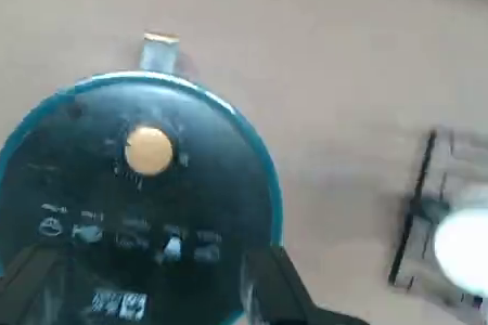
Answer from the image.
Q1. The round tan knob width?
A) 0.015 m
B) 0.030 m
A1. B

